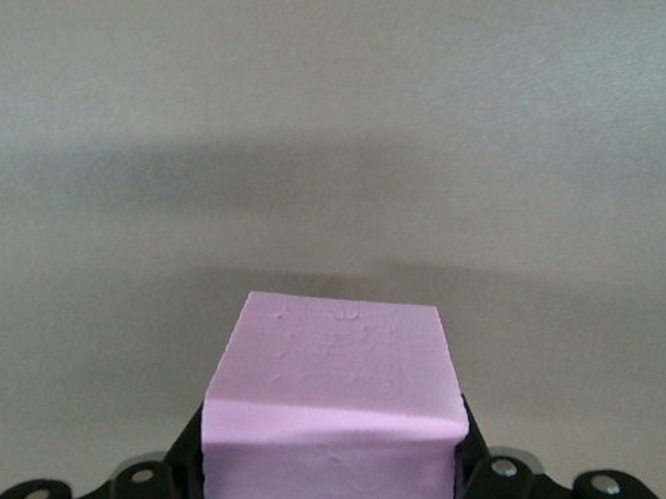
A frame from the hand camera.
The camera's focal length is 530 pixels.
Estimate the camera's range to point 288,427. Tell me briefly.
I'd say 12.3 centimeters.
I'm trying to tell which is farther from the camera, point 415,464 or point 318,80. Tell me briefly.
My answer is point 318,80.
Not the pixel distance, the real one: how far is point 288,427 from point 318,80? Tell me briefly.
Best guess: 14.7 centimeters.
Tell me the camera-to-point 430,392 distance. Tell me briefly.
It's 13.0 centimeters away.
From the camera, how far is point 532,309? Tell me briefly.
That's 23.0 centimeters.
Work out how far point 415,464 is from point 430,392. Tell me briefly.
I get 1.7 centimeters.
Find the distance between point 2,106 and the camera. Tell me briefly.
Around 23.7 centimeters.
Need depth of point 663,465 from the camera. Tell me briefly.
Estimated at 23.9 centimeters.
